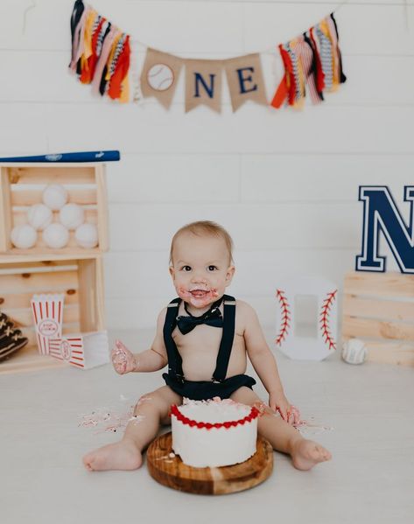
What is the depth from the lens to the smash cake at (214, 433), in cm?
91.8
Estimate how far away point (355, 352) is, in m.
1.495
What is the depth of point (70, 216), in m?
1.521
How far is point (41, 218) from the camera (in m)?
1.513
